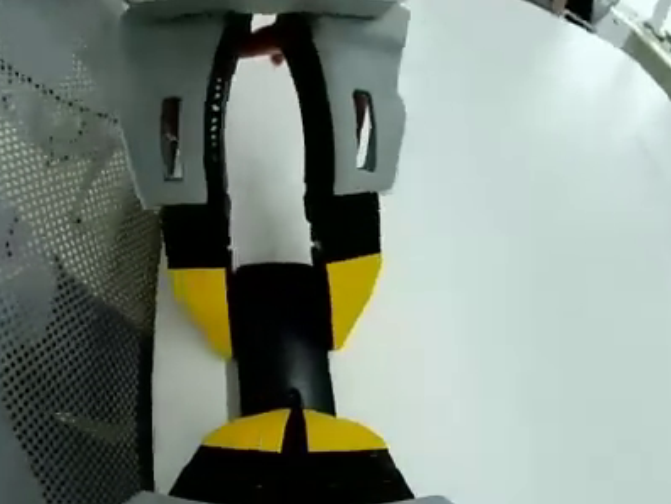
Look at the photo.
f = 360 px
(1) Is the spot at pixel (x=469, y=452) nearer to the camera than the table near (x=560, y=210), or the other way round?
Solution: spot at pixel (x=469, y=452)
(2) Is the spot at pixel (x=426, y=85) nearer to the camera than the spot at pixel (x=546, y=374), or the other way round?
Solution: spot at pixel (x=546, y=374)
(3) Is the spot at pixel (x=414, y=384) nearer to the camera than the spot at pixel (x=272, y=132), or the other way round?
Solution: spot at pixel (x=414, y=384)
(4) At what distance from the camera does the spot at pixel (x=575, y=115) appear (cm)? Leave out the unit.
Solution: 32.5
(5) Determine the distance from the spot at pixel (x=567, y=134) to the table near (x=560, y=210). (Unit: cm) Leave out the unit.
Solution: 12.5
